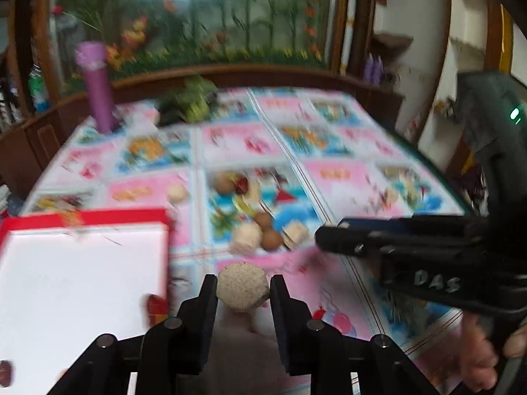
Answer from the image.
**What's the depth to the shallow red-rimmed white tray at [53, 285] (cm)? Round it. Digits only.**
16

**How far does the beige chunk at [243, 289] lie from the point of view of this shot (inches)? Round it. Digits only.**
4

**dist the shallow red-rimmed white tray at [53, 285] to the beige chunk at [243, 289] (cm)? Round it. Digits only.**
20

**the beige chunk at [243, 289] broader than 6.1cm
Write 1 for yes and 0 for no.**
0

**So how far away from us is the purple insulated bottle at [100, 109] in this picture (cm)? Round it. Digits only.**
37

